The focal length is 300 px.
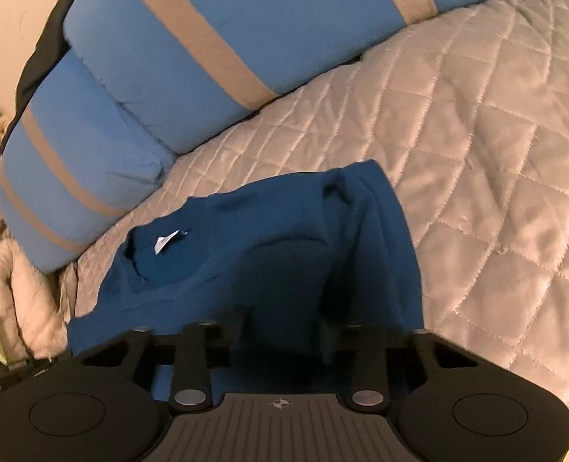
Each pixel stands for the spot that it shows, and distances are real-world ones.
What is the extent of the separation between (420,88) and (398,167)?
0.232 feet

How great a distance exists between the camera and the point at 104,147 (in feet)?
1.375

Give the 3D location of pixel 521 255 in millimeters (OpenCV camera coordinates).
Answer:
(127, 12, 125)

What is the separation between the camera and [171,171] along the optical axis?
46.5 cm

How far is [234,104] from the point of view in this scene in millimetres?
355

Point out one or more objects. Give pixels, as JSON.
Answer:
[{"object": "white tag", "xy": [165, 240]}]

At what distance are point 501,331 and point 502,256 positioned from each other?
0.041m

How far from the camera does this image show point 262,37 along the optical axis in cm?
27.8

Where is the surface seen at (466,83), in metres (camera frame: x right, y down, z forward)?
(0.135, -0.110, 0.176)

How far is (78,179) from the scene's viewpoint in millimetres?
458

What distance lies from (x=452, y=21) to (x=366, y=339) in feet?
0.995

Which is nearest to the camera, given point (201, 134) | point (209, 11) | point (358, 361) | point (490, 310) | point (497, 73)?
point (358, 361)

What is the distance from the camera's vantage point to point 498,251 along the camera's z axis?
136 millimetres

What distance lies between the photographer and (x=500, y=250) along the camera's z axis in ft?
0.444

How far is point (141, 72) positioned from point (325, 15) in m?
0.241

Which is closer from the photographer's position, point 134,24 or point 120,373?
point 120,373

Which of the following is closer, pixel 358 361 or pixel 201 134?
pixel 358 361

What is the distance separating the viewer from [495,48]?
16.8 centimetres
